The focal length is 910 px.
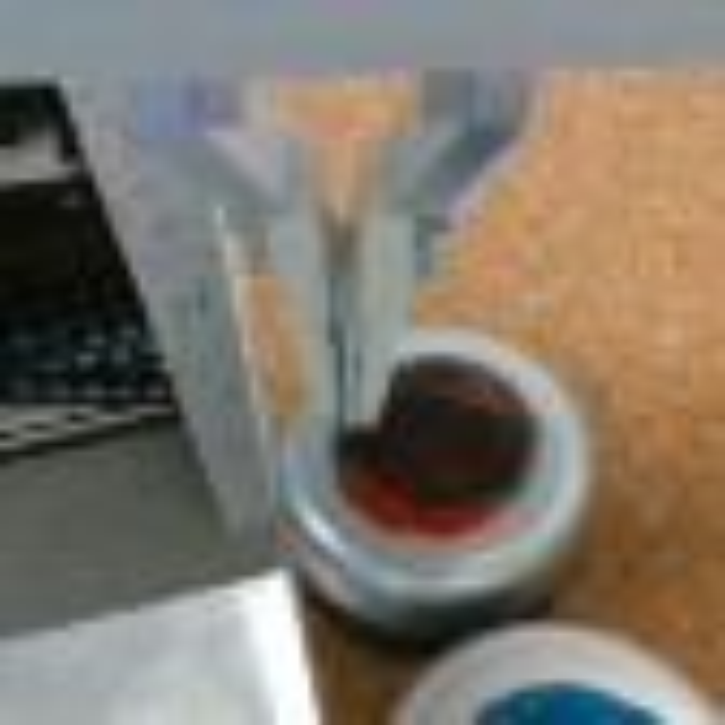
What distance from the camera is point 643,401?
0.24 m

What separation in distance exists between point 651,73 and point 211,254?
836 mm

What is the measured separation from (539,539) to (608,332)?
9.1cm

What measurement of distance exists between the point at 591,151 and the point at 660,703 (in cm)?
19.1

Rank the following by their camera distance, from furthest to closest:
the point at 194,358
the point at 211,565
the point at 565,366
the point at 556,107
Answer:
the point at 211,565
the point at 194,358
the point at 556,107
the point at 565,366

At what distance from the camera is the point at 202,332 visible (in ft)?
3.92

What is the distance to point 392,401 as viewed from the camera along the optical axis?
191 millimetres

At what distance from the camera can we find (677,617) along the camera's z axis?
0.20 m

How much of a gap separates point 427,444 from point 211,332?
1.04 m

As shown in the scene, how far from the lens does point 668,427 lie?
0.762 ft

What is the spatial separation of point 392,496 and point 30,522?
1.62m

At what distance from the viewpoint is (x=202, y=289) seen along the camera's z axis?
114.1cm

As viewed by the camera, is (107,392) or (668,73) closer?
(668,73)

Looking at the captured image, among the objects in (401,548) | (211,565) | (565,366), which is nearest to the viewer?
(401,548)

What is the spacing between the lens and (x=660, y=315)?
0.834 ft

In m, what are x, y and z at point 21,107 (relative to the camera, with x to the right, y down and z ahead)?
(-0.542, -0.398, 1.423)

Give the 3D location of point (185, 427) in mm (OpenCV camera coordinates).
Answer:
(-358, 123, 1755)

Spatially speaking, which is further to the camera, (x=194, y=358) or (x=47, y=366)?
(x=47, y=366)

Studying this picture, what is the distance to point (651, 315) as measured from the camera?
254 millimetres

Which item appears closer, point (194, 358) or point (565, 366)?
point (565, 366)

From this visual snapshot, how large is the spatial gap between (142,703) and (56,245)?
3.661ft

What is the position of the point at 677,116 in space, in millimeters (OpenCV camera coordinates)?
(101, -82, 303)

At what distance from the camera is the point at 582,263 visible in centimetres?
26.7
